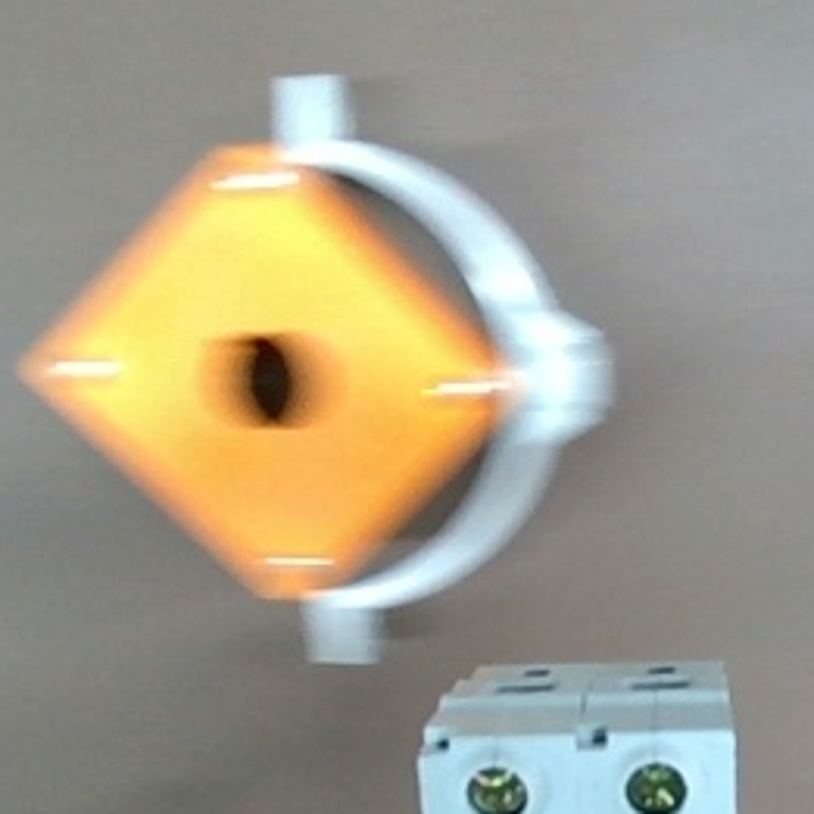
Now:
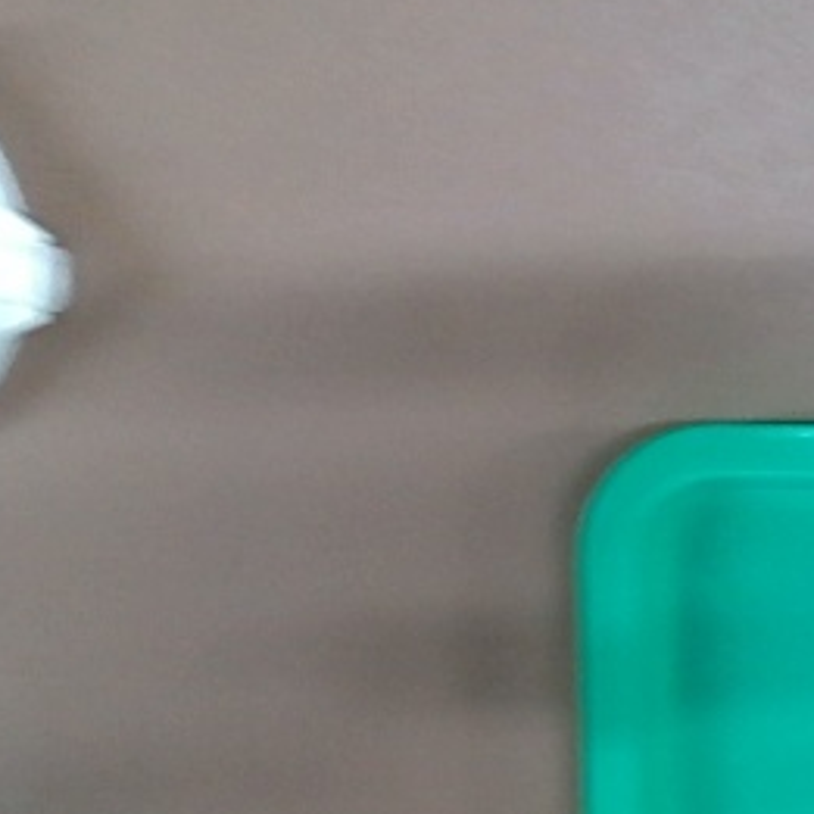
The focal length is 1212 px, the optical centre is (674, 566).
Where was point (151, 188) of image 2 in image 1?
[675, 273]
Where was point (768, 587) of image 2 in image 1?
out of view
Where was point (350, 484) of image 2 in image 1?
out of view
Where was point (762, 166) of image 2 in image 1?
out of view
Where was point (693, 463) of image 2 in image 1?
out of view
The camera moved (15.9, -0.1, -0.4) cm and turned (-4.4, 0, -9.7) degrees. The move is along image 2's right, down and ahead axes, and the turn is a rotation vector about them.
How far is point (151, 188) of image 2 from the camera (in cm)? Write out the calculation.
Match in image 1: (675, 273)
Lens distortion: small
With the camera's turn undone = (675, 273) rotated by (4.4, 0, 9.7) degrees = (733, 177)
Parallax in x = 733 - 151 = 582 px
Pixels from centre = 733 - 674 = 59 px
Depth = (focal length · move right - pixels from centre · move ahead) / parallax = (1212 · 15.9 - 59 · (-0.4)) / 582 = (19270.8 - (-23.6)) / 582 = 19294.4 / 582 = 33.2 cm
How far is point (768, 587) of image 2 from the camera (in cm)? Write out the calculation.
Match in image 1: out of view, so can't triangulate
Depth by eye ≈ 35.7 cm
